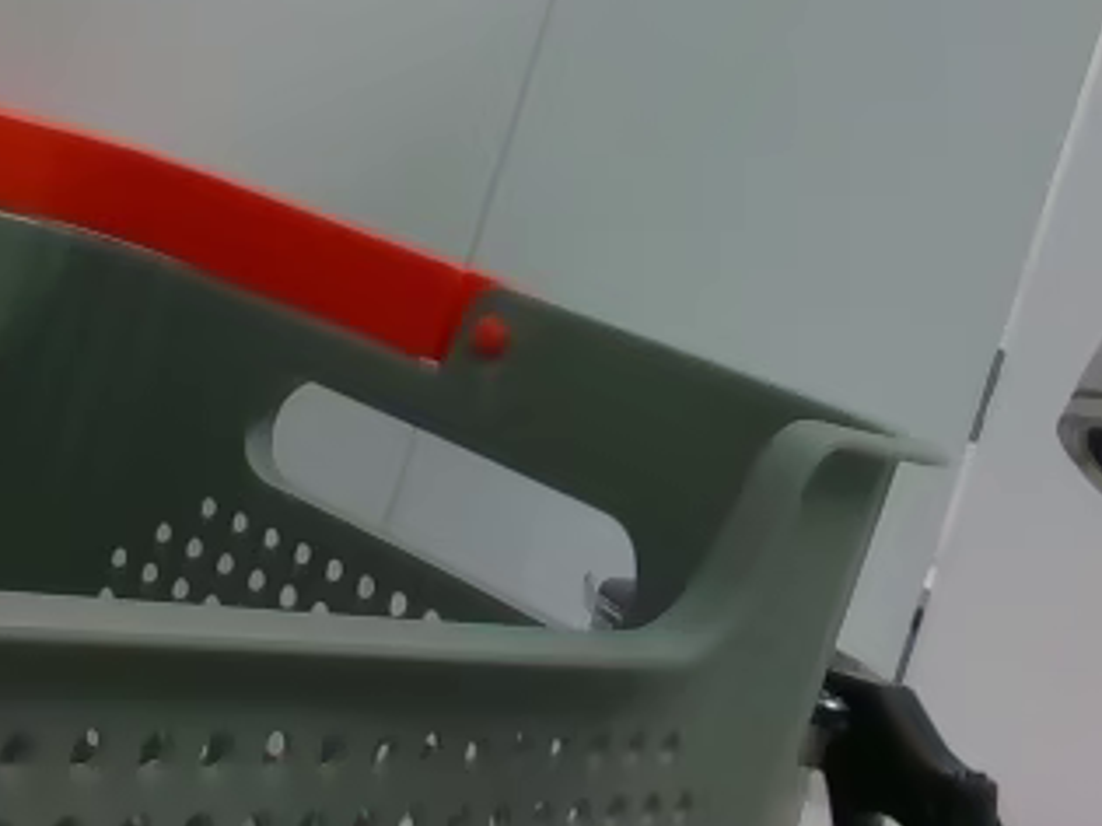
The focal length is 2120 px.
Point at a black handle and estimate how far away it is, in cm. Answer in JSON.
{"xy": [890, 768], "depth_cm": 53.1}
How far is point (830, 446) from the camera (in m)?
0.33
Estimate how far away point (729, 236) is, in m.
0.77
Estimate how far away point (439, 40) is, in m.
0.64
